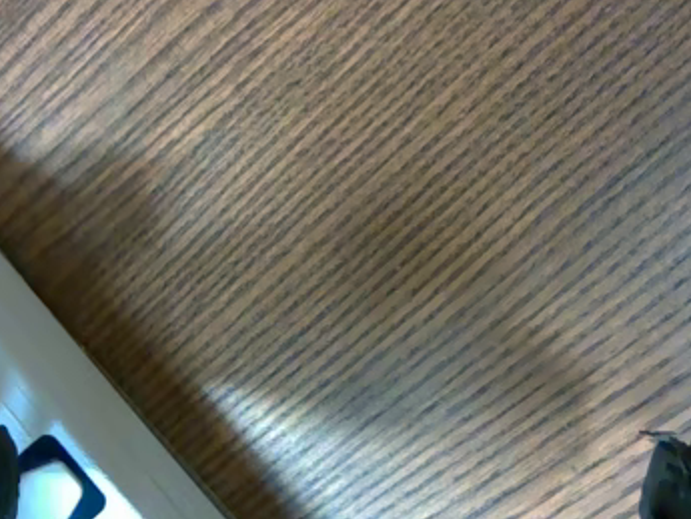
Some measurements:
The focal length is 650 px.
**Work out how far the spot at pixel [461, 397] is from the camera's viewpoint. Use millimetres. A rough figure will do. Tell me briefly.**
I'd estimate 113 mm.

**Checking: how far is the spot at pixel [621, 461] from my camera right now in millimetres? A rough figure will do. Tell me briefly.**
Around 111 mm.

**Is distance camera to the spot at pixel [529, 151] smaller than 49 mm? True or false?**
False.

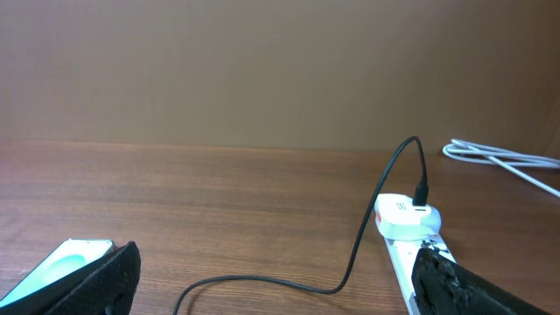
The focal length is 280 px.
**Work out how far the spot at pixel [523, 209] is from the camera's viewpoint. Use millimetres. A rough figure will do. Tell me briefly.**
I'd estimate 433 mm.

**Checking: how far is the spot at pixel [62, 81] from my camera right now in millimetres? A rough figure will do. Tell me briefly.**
Around 610 mm.

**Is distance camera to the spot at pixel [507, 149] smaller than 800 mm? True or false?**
True.

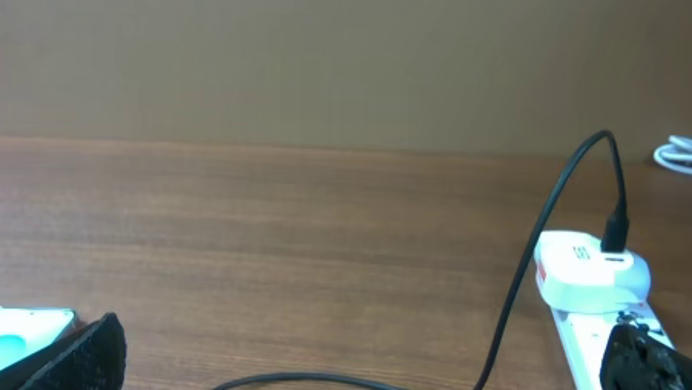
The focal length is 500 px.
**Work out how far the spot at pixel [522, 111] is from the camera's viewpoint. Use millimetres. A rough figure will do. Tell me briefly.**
I'd estimate 593 mm.

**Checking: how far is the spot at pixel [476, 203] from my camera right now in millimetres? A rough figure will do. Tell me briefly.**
Around 517 mm.

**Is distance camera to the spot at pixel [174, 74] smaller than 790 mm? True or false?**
True.

